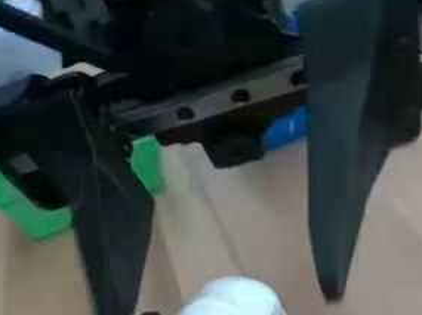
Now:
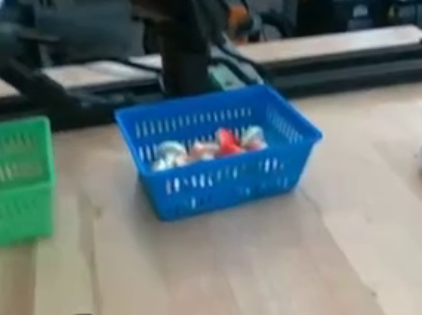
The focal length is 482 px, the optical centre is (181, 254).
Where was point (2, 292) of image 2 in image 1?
hidden
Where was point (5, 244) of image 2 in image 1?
hidden
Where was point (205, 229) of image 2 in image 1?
hidden
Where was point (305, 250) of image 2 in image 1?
[417, 144]
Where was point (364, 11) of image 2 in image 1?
out of view
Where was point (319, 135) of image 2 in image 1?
hidden
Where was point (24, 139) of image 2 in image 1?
hidden
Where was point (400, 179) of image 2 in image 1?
out of view
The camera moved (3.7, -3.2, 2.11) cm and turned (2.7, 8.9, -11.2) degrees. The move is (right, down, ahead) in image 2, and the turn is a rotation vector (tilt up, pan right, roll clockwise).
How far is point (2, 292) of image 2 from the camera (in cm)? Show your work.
In image 1: hidden, so can't triangulate
Estimated depth ≈ 35.4 cm
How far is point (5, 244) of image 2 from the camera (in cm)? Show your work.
In image 1: hidden, so can't triangulate
Estimated depth ≈ 39.4 cm
